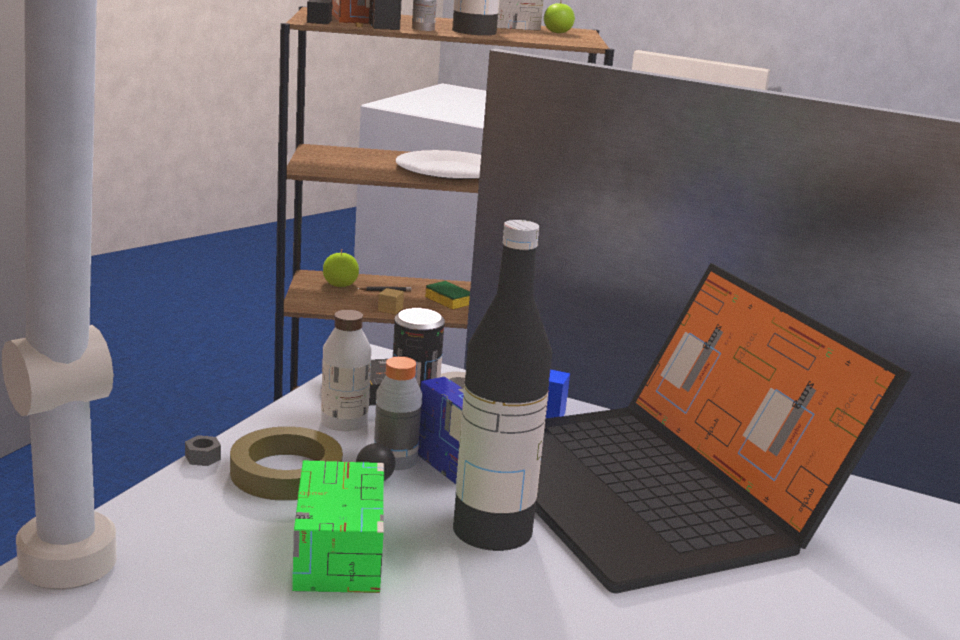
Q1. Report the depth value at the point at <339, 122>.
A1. approx. 5102mm

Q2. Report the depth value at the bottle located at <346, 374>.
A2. approx. 1267mm

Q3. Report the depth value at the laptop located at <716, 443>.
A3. approx. 1251mm

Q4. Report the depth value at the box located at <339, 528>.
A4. approx. 993mm

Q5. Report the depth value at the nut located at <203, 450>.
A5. approx. 1191mm

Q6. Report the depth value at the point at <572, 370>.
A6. approx. 1765mm

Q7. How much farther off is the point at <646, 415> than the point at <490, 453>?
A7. approx. 294mm

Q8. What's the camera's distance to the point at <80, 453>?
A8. approx. 965mm

